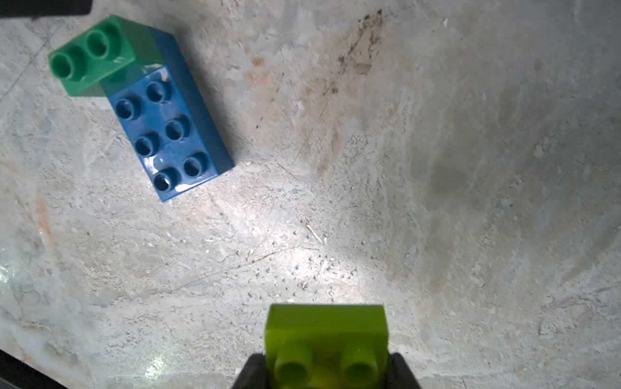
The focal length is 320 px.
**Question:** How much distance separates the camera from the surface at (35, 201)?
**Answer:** 17 centimetres

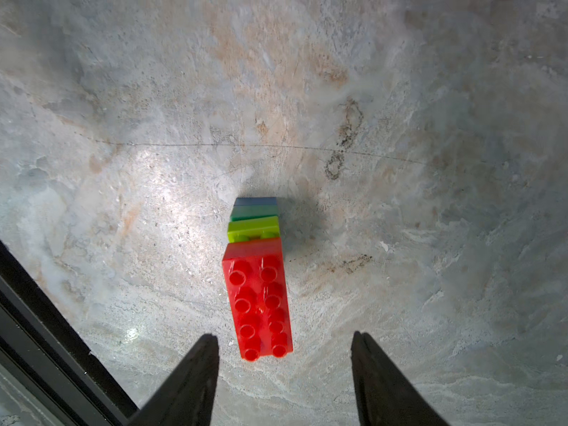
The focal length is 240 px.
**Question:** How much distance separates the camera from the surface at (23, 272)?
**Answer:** 19 centimetres

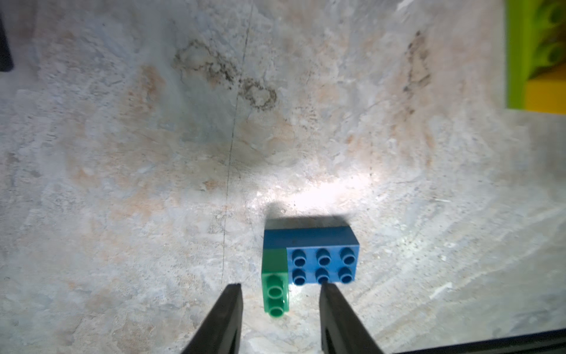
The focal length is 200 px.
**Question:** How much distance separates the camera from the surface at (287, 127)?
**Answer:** 12 centimetres

